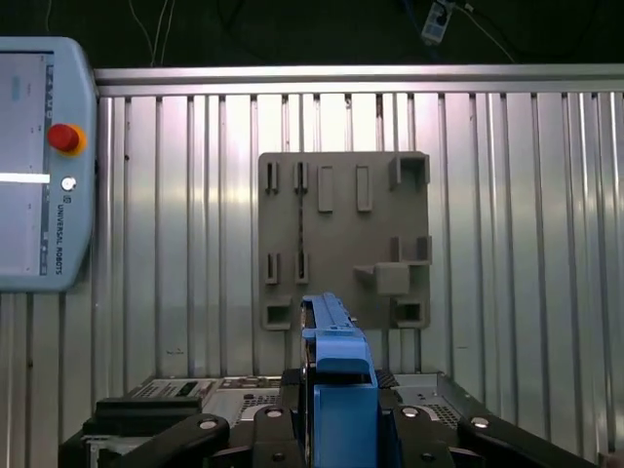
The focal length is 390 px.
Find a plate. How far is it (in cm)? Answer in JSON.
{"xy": [342, 234], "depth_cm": 47.3}
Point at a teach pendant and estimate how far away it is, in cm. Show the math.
Location: (39, 165)
Edge pixels: (48, 37), (48, 291)
Size in the image = 291 - 37 = 254 px
Real size ≈ 29.6 cm
Depth = focal length * real size / size in the image = 390 * 29.6 / 254 = 45.4 cm
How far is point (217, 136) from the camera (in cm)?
48.7
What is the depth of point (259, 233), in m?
0.47
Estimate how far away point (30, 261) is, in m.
0.45
